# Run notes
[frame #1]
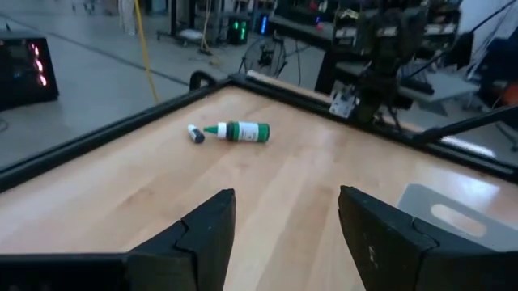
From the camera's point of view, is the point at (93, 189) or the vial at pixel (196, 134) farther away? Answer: the vial at pixel (196, 134)
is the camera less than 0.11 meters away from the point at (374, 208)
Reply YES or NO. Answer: YES
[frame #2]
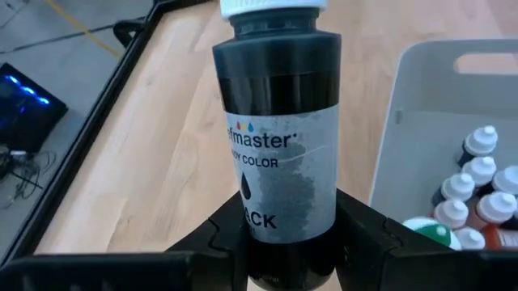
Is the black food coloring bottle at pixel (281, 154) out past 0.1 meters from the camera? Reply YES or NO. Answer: NO
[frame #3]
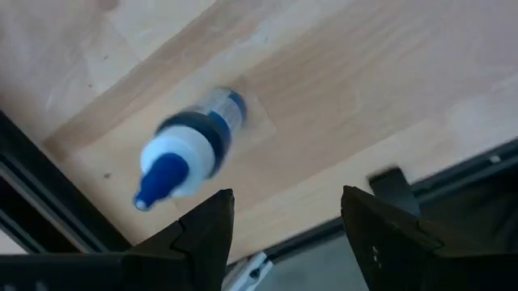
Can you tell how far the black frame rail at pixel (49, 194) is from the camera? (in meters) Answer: 0.213 meters
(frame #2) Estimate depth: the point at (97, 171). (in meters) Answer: 0.364 meters
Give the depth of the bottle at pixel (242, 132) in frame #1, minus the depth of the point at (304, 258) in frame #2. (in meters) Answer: 0.403 meters
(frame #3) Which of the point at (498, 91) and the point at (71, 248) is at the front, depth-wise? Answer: the point at (498, 91)
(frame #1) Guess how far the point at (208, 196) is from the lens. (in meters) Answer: 0.356 meters
